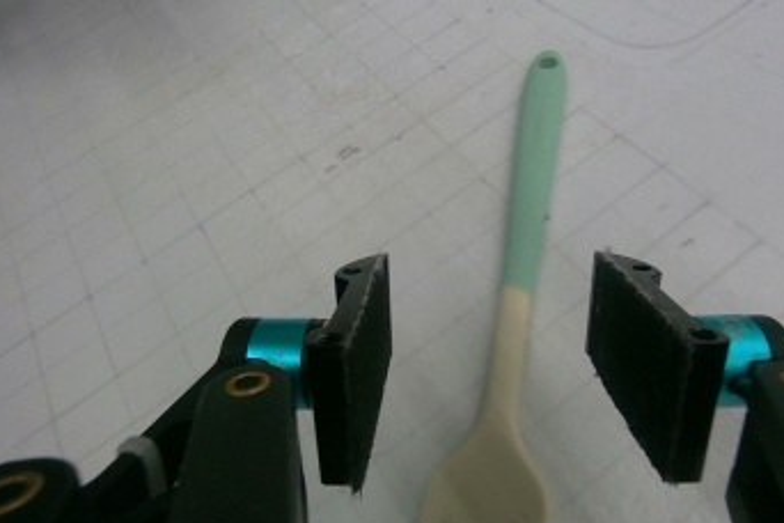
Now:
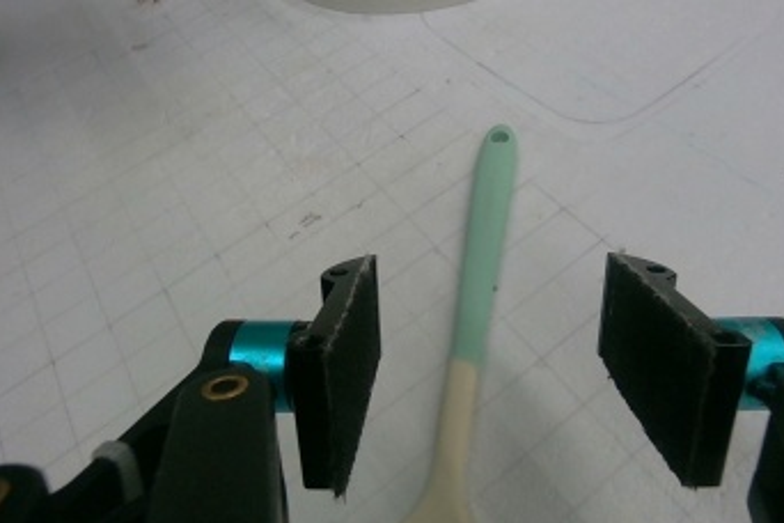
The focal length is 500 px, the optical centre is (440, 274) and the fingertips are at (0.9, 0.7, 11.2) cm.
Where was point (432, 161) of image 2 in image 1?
[475, 91]
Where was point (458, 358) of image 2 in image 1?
[509, 287]
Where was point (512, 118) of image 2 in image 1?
[560, 44]
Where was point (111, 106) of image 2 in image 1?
[139, 47]
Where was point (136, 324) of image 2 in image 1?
[171, 259]
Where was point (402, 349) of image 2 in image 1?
[449, 280]
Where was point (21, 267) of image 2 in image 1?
[55, 206]
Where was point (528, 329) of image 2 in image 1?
[583, 257]
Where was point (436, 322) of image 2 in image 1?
[485, 251]
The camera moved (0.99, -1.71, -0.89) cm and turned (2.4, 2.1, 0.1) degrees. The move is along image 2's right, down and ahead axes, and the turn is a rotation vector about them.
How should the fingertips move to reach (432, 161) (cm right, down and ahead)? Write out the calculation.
Same point in image 1: (475, 91)
Lens distortion: small
Without the rotation = (475, 91) rotated by (-2.4, -2.1, -0.1) degrees = (456, 115)
Parallax in y = 115 - 161 = -46 px
Pixels from centre = 115 - 274 = -159 px
Depth = (focal length × move down - pixels from centre × move ahead) / parallax = (500 × (-1.71) - (-159) × (-0.89)) / (-46) = (-855 - 141.51) / (-46) = -996.51 / (-46) = 21.7 cm
Right of the camera = (x - centre x) × depth / focal length = (432 - 440) × 21.7 / 500 = -0.3 cm
Down from the camera = (y - centre y) × depth / focal length = (161 - 274) × 21.7 / 500 = -4.9 cm
Offset = (right, down, depth) - fingertips = (-0.3, -4.9, 21.7) - (0.9, 0.7, 11.2) = (-1.2, -5.6, 10.5) cm
Between the fingers? no
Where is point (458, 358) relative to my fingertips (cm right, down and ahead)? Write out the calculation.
Same point in image 1: (509, 287)
Lens distortion: small
Without the rotation = (509, 287) rotated by (-2.4, -2.1, -0.1) degrees = (491, 308)
Parallax in y = 308 - 358 = -50 px
Pixels from centre = 308 - 274 = 34 px
Depth = (focal length × move down - pixels from centre × move ahead) / parallax = (500 × (-1.71) - 34 × (-0.89)) / (-50) = (-855 - (-30.26)) / (-50) = -824.74 / (-50) = 16.5 cm
Right of the camera = (x - centre x) × depth / focal length = (458 - 440) × 16.5 / 500 = 0.6 cm
Down from the camera = (y - centre y) × depth / focal length = (358 - 274) × 16.5 / 500 = 2.8 cm
Offset = (right, down, depth) - fingertips = (0.6, 2.8, 16.5) - (0.9, 0.7, 11.2) = (-0.3, 2.1, 5.3) cm
Between the fingers? no
